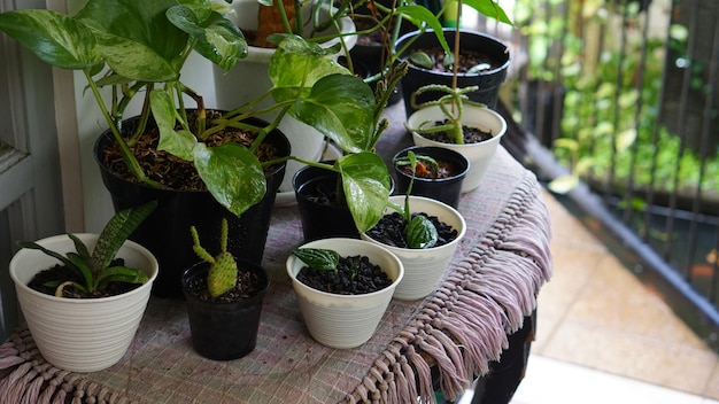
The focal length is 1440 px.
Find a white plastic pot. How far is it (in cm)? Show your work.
Pixel: (77, 316)
Edges: (10, 277), (136, 331)
Size in pixels = √((136 − 10)² + (331 − 277)²) = 137 px
Real size ≈ 13.0 cm
Depth = focal length × real size / size in pixels = 1440 × 13.0 / 137 = 136.6 cm
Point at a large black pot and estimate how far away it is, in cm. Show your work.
Pixel: (188, 215)
Edges: (115, 208), (269, 222)
Size in pixels = √((269 − 115)² + (222 − 208)²) = 155 px
Real size ≈ 15.7 cm
Depth = focal length × real size / size in pixels = 1440 × 15.7 / 155 = 145.9 cm
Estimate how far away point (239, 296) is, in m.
1.407
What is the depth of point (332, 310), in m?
1.410
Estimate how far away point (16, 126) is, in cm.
152.6
